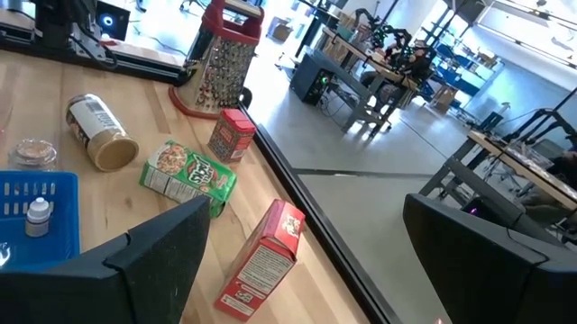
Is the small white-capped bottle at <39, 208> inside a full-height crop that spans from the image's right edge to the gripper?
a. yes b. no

b

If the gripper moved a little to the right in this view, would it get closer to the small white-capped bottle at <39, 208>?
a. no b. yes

a

